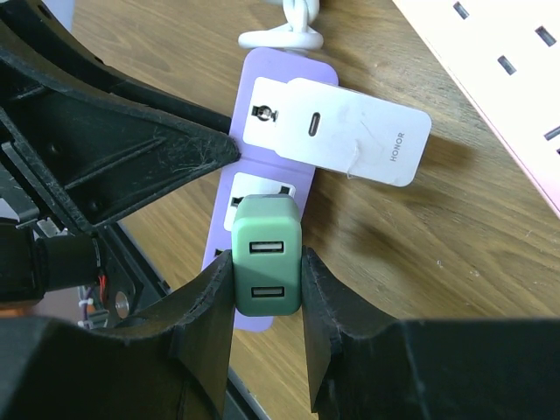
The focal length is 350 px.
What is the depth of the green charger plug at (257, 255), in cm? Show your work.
Physical size ≈ 2.6 cm
Opposite edges: (232, 255), (301, 255)
Apparent size = 301 − 232 = 69 px
Depth = focal length × physical size / apparent size = 350 × 2.6 / 69 = 13.2 cm
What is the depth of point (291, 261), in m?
0.129
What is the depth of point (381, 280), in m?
0.187
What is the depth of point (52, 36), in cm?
17.1
